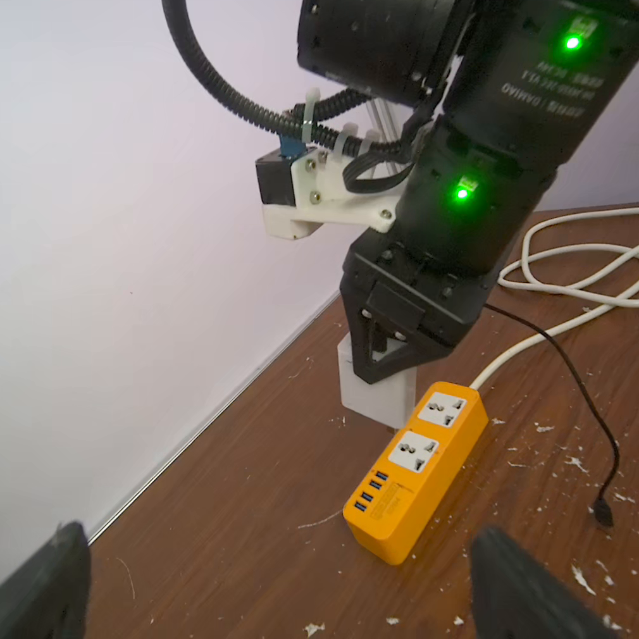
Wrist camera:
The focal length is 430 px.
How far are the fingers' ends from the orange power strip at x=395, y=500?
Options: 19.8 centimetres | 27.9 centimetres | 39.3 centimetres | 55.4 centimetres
27.9 centimetres
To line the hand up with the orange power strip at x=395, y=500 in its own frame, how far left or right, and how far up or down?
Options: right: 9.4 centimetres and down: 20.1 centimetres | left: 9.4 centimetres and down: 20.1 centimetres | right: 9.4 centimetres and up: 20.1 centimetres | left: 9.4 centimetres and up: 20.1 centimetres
right: 9.4 centimetres and down: 20.1 centimetres
